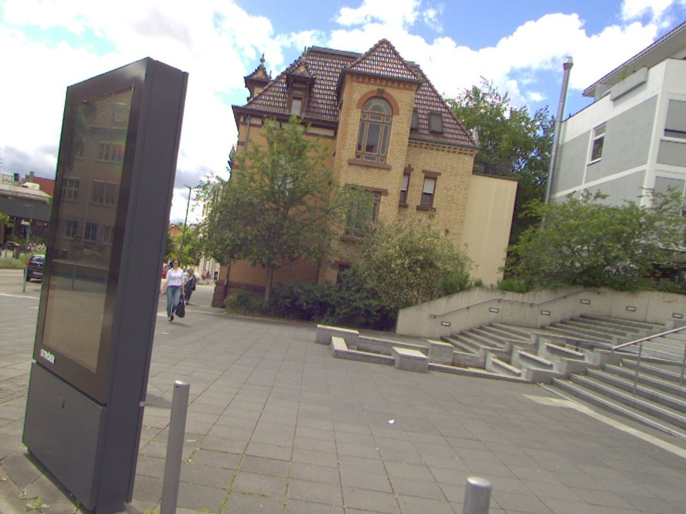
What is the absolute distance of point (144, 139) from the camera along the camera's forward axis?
122 inches

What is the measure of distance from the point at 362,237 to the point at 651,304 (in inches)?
423

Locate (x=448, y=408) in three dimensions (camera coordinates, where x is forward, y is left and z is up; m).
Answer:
(8.04, -1.46, -2.06)

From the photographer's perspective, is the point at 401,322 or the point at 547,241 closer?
the point at 401,322

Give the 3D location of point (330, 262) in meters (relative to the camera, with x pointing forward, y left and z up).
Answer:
(23.60, 0.55, -0.24)

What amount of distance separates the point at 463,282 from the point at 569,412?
12716 mm

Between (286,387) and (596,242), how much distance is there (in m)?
17.0

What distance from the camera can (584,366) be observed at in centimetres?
1244

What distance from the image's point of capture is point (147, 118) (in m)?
3.10

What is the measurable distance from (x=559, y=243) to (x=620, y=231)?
190 cm

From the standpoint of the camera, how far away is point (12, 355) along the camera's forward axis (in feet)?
24.3

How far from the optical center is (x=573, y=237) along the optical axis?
2295cm

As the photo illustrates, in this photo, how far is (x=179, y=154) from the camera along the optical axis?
3229mm

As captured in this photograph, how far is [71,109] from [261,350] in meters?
8.65

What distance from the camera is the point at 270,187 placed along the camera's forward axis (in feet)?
74.7

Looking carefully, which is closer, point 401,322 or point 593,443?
point 593,443

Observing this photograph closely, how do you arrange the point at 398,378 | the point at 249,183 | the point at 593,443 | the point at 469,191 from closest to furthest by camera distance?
the point at 593,443 < the point at 398,378 < the point at 249,183 < the point at 469,191

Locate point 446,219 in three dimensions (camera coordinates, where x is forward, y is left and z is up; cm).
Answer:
(2753, -479, 165)

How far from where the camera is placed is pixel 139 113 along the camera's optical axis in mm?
3011

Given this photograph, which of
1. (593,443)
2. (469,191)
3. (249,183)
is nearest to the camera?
(593,443)

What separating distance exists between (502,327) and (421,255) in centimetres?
389

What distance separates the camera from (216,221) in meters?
21.4

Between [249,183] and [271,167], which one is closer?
[271,167]
